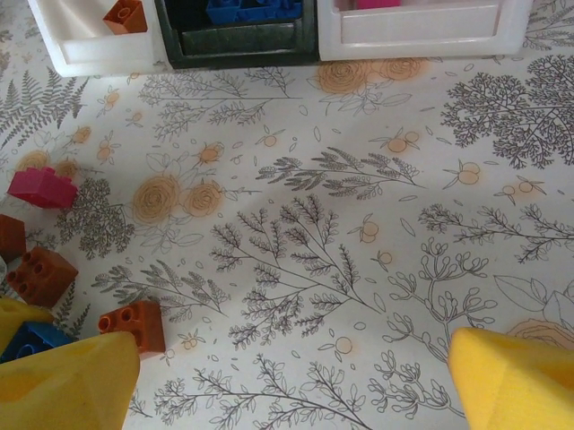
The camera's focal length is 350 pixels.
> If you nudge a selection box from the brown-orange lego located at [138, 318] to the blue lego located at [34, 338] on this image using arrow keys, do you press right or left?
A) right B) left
B)
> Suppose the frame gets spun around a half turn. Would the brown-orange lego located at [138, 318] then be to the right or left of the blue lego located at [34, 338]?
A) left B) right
A)
